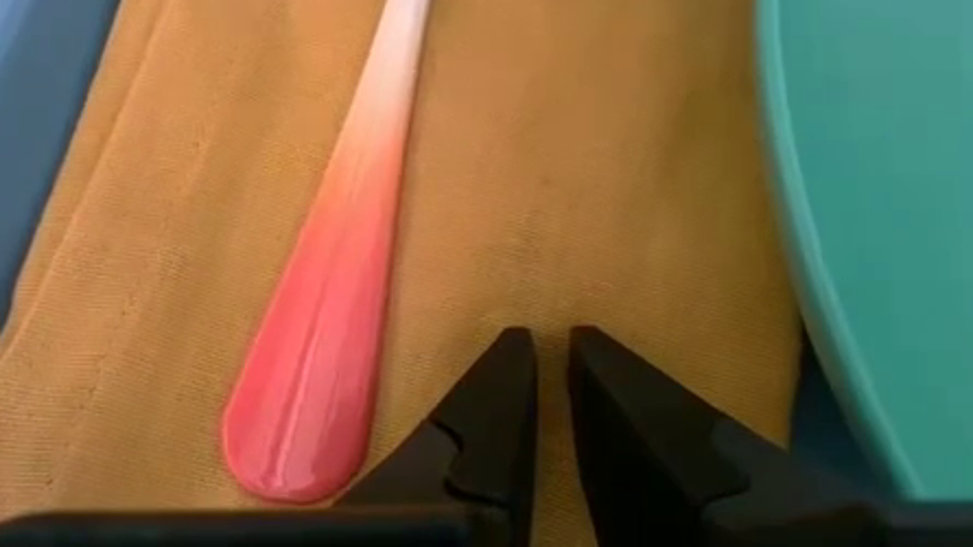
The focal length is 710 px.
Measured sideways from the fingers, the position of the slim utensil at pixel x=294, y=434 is 1.4 inches to the left.
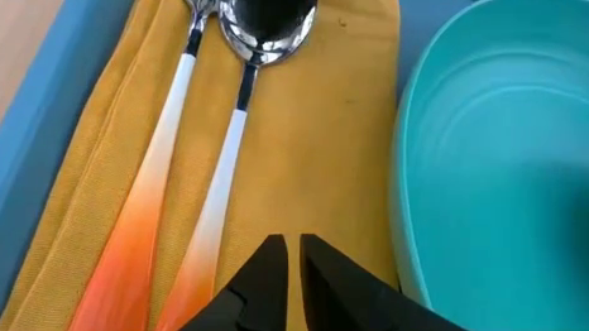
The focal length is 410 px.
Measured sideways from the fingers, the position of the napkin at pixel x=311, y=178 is 0.5 inches to the right.
